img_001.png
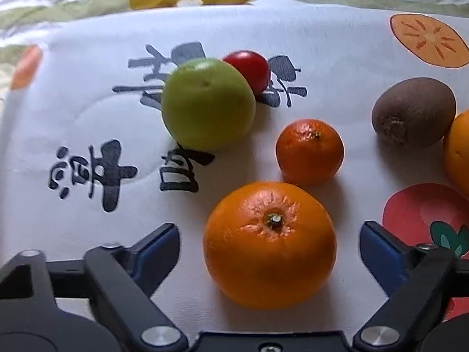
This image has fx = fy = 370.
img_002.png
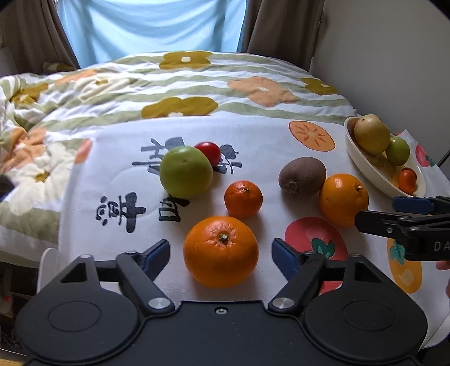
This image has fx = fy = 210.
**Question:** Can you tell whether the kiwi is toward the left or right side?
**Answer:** Right.

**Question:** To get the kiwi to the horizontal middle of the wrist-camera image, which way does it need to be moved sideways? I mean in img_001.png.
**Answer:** Left.

